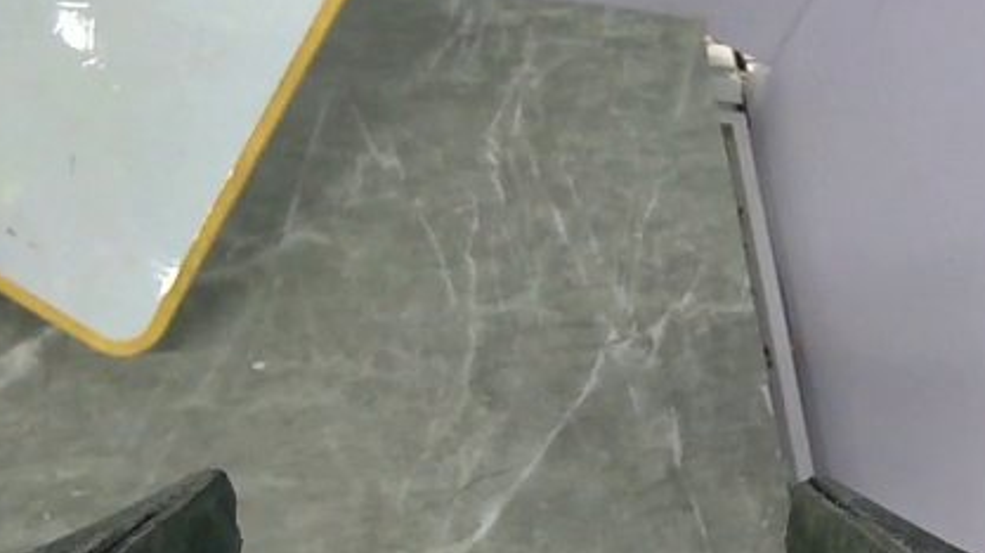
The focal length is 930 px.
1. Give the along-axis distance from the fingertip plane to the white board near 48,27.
27.9 cm
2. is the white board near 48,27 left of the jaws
yes
